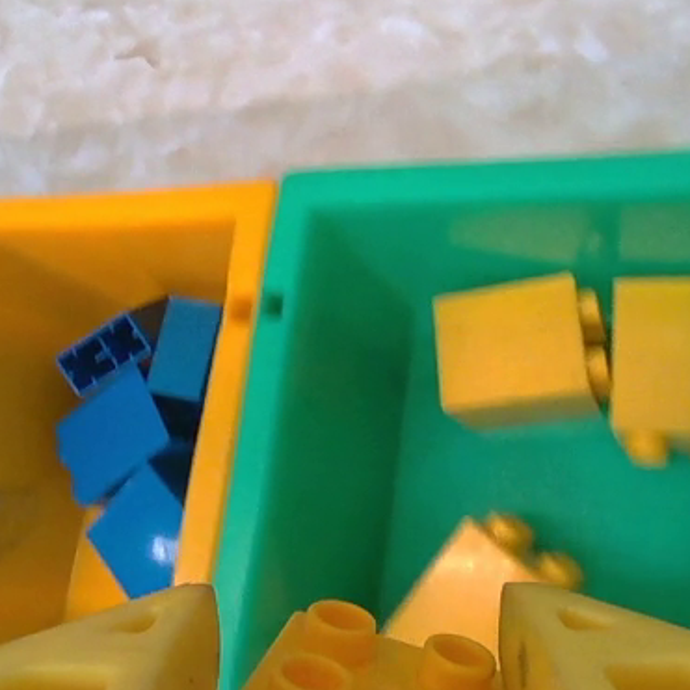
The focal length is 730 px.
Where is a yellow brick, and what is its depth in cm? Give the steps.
Pixel: (516, 363)
Endpoints: (438, 361), (595, 342)
Span in pixels = √((595 − 438)² + (361 − 342)²) = 158 px
Real span ≈ 4.1 cm
Depth = focal length × real span ÷ span in pixels = 730 × 4.1 ÷ 158 = 18.9 cm
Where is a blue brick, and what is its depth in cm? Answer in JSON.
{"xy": [116, 430], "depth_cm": 23.7}
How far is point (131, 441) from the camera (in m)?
0.234
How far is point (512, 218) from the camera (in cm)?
16.5
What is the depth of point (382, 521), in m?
0.219
